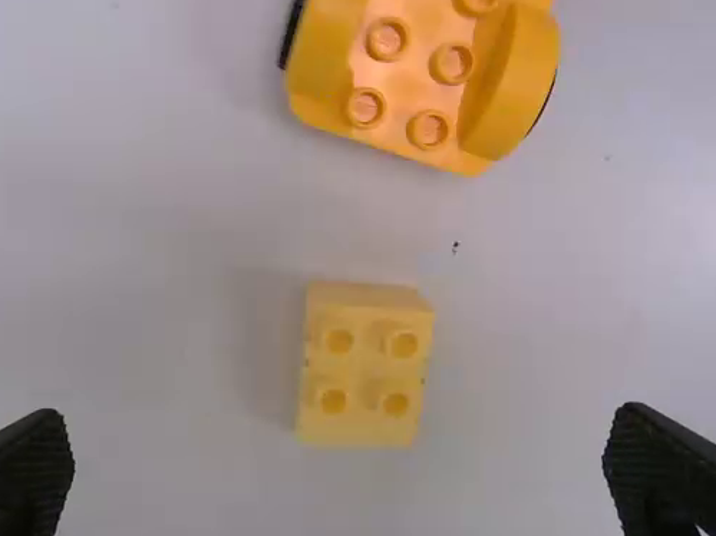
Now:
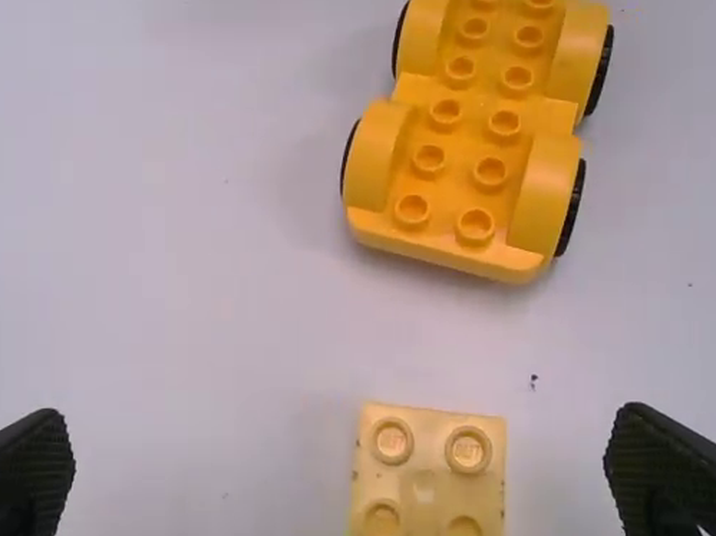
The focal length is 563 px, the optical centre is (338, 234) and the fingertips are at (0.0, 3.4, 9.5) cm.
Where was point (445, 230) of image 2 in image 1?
[397, 129]
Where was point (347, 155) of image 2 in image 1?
[297, 26]
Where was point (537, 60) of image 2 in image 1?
out of view
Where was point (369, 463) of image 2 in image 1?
[319, 352]
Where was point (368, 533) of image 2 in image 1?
[320, 403]
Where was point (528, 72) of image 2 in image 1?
out of view
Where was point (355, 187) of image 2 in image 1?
[303, 73]
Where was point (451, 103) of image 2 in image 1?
out of view
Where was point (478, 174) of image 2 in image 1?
[442, 64]
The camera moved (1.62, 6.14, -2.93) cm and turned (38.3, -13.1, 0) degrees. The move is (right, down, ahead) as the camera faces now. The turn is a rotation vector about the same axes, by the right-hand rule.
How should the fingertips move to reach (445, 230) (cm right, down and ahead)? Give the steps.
Match in image 1: (397, 129)
Lens distortion: small
Without the rotation = (397, 129) rotated by (-38.3, 13.1, 0) degrees = (553, 538)
Parallax in y = 538 - 230 = 308 px
Pixels from centre = 538 - 234 = 304 px
Depth = (focal length · move down - pixels from centre · move ahead) / parallax = (563 · 6.14 - 304 · (-2.93)) / 308 = (3456.82 - (-890.72)) / 308 = 4347.54 / 308 = 14.1 cm
Right of the camera = (x - centre x) · depth / focal length = (445 - 338) · 14.1 / 563 = 2.7 cm
Down from the camera = (y - centre y) · depth / focal length = (230 - 234) · 14.1 / 563 = -0.1 cm
Offset = (right, down, depth) - fingertips = (2.7, -0.1, 14.1) - (0.0, 3.4, 9.5) = (2.7, -3.5, 4.6) cm
Between the fingers? no
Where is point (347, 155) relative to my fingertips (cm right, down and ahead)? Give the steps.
Match in image 1: (297, 26)
Lens distortion: small
Without the rotation = (297, 26) rotated by (-38.3, 13.1, 0) degrees = (431, 419)
Parallax in y = 419 - 155 = 264 px
Pixels from centre = 419 - 234 = 185 px
Depth = (focal length · move down - pixels from centre · move ahead) / parallax = (563 · 6.14 - 185 · (-2.93)) / 264 = (3456.82 - (-542.05)) / 264 = 3998.87 / 264 = 15.1 cm
Right of the camera = (x - centre x) · depth / focal length = (347 - 338) · 15.1 / 563 = 0.2 cm
Down from the camera = (y - centre y) · depth / focal length = (155 - 234) · 15.1 / 563 = -2.1 cm
Offset = (right, down, depth) - fingertips = (0.2, -2.1, 15.1) - (0.0, 3.4, 9.5) = (0.2, -5.5, 5.6) cm
Between the fingers? no
